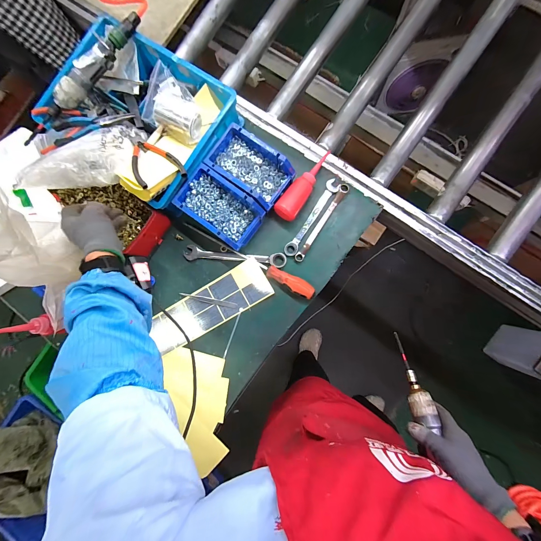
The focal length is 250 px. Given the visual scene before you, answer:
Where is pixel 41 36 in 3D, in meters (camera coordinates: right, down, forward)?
(-0.634, -0.649, 0.689)

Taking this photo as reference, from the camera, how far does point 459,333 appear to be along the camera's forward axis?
1.25 m

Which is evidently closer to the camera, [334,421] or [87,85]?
[334,421]

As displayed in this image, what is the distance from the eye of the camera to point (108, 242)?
411mm

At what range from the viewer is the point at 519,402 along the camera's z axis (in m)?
1.17

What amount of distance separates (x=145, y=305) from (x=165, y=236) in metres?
0.25

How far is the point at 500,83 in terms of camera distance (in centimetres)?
111.3

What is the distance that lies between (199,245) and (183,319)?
0.17m

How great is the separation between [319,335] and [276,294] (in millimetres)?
798

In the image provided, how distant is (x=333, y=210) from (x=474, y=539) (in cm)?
47.8

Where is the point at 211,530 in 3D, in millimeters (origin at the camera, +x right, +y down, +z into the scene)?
(-38, 166, 159)

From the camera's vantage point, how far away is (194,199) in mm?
514

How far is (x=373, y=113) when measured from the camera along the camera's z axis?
2.737 feet

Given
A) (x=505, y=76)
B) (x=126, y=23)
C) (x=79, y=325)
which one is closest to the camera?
(x=79, y=325)

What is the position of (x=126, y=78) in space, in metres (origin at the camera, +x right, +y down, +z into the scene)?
(-0.318, -0.426, 0.551)

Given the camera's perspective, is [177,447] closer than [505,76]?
Yes

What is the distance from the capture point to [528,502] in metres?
0.39

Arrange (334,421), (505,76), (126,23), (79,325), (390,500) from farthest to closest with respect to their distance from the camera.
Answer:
(505,76) > (126,23) > (334,421) > (79,325) > (390,500)

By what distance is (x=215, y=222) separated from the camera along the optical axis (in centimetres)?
52.9

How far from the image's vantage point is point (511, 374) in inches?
45.96

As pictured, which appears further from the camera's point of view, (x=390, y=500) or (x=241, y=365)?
(x=241, y=365)

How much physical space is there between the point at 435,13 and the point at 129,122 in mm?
1493

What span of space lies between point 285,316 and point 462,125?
146.6cm
